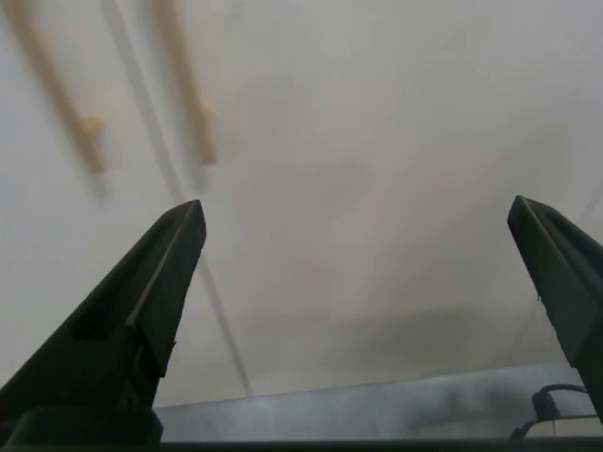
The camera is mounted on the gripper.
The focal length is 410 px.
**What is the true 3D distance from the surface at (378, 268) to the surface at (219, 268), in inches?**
approx. 6.6 in

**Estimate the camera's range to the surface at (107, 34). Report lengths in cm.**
approx. 26.0 cm

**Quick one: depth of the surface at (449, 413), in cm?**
approx. 69.7 cm

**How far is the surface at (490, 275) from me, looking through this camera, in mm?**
approx. 460 mm

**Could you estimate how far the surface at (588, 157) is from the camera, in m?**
approx. 0.347 m

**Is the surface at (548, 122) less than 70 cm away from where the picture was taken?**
yes

